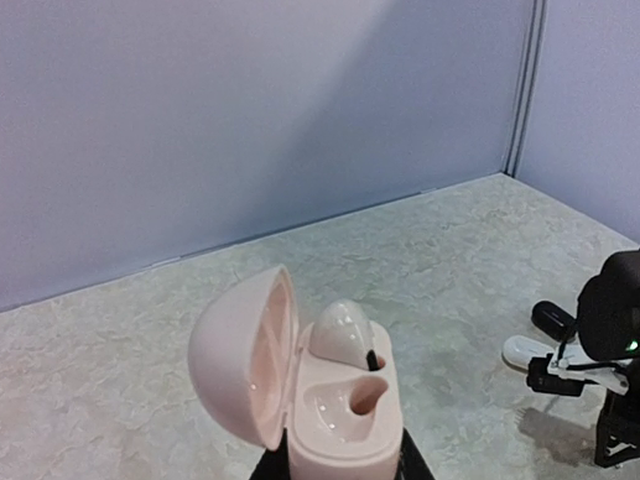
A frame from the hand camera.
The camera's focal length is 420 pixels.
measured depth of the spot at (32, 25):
35.9 cm
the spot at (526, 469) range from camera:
31.4 cm
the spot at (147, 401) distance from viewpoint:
37.7 cm
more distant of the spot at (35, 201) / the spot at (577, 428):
the spot at (35, 201)
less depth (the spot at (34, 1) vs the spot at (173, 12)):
the spot at (34, 1)
